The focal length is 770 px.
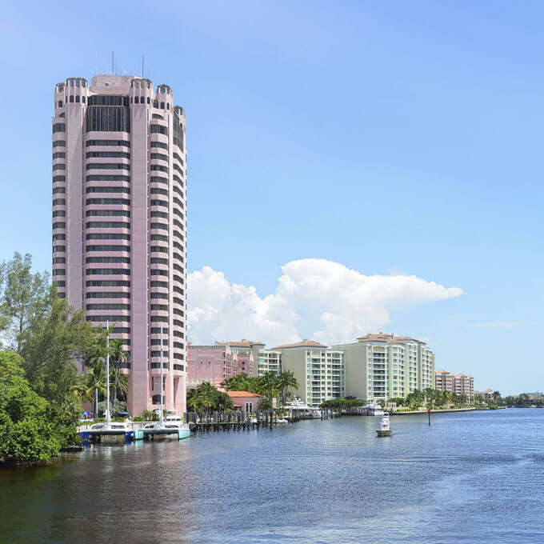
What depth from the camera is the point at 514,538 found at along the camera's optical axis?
51156 millimetres

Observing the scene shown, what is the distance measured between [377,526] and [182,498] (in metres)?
20.2

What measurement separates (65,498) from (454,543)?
3305 centimetres

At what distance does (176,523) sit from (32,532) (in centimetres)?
999

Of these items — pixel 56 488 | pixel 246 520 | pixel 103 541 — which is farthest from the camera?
pixel 56 488

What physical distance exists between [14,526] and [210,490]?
78.1 feet

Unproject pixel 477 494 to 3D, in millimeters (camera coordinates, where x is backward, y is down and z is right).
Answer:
(-70938, 20579, 19021)

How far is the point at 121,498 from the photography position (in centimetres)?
6606

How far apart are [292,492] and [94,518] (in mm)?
22449

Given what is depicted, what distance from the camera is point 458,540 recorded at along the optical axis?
49.9 metres

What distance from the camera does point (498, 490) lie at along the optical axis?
241 ft

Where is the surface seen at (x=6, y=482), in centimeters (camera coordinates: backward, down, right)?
(-7356, 2026, -2557)

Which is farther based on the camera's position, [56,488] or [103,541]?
[56,488]

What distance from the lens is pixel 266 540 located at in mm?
49844

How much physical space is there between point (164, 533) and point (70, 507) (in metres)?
12.7

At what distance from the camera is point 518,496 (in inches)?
2753

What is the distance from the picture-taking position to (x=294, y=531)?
5288cm

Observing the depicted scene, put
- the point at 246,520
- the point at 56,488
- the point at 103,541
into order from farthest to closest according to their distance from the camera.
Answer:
the point at 56,488, the point at 246,520, the point at 103,541

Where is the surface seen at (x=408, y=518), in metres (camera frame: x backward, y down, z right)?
(-57.88, 18.66, 10.32)

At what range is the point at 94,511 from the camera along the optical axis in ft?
193

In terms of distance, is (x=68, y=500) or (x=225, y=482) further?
(x=225, y=482)

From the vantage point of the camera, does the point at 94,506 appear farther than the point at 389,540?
Yes

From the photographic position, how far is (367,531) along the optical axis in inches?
2089
